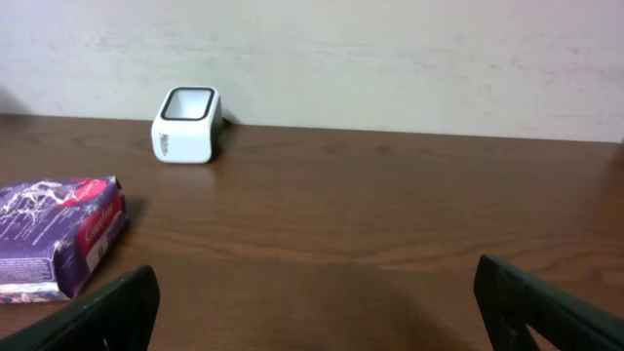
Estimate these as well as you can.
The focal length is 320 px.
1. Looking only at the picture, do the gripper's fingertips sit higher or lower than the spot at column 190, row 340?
higher
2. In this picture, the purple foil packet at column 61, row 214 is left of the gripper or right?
left
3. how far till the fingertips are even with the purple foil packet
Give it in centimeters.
17.4 centimetres
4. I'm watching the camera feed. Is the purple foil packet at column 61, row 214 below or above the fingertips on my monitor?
above
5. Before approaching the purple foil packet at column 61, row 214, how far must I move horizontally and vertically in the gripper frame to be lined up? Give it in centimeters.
22.9 centimetres to the left, 8.2 centimetres down
